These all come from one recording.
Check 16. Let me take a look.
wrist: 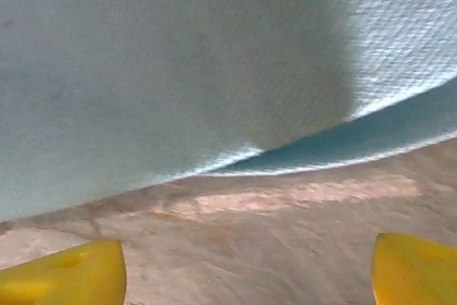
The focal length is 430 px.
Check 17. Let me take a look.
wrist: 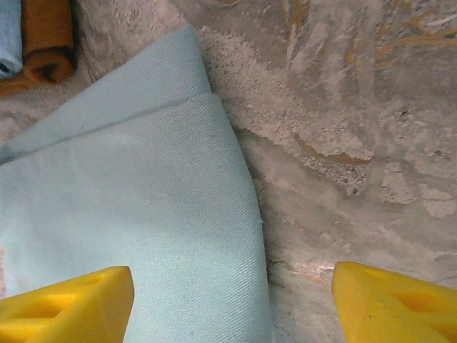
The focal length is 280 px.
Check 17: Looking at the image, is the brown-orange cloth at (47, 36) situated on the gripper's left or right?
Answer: Looks like left.
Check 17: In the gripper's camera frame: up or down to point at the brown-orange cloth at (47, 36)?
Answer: It's up.
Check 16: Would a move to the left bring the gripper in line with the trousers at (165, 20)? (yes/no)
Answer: yes
